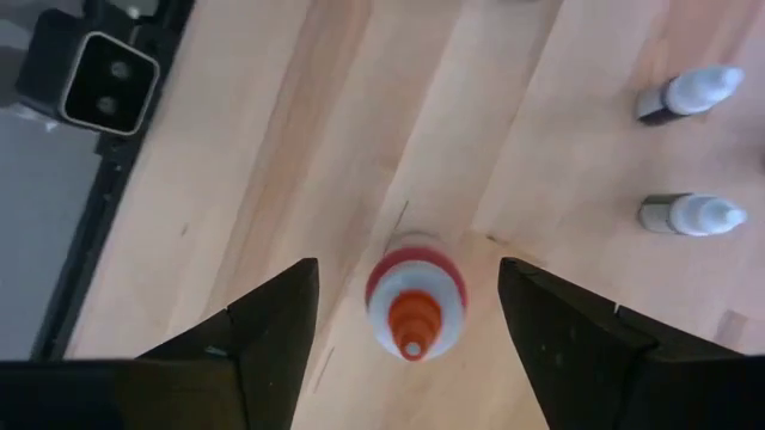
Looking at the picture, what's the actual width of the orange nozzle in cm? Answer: The orange nozzle has a width of 1.4cm.
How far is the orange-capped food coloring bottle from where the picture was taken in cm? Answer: Relative to the camera, the orange-capped food coloring bottle sits at a depth of 11.0cm.
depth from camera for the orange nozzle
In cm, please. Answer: The distance from the camera to the orange nozzle is 10.5cm.
